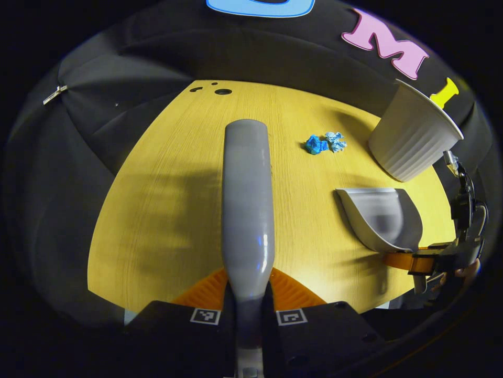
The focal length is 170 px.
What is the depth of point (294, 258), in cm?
20.5
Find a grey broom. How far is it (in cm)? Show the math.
Location: (247, 199)
Edge pixels: (221, 248), (274, 248)
Span in the image = 274 - 221 = 53 px
Real span ≈ 3.5 cm
Depth = focal length × real span / span in the image = 170 × 3.5 / 53 = 11.2 cm
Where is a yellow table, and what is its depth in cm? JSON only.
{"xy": [166, 210], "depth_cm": 22.2}
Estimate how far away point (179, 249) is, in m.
0.20
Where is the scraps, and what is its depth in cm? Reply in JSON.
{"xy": [322, 145], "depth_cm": 30.2}
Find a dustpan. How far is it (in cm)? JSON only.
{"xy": [381, 218], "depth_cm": 24.7}
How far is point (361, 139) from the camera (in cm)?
38.4
